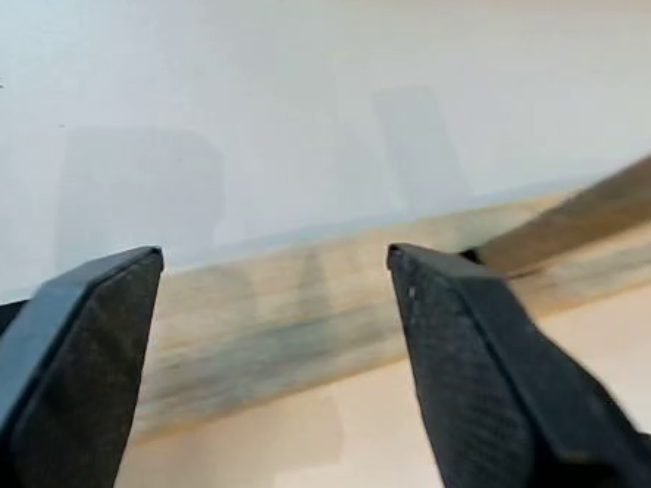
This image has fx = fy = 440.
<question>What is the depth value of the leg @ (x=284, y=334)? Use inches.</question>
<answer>4.7 in.</answer>
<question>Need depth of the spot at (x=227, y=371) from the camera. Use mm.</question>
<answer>111 mm.</answer>
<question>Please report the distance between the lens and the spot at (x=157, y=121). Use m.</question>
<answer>0.132 m.</answer>
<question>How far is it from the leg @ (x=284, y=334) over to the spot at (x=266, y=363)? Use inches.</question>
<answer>0.3 in.</answer>
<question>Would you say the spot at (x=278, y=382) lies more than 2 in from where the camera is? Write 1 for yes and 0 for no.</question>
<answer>1</answer>
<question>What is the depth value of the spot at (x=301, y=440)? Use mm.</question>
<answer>119 mm.</answer>
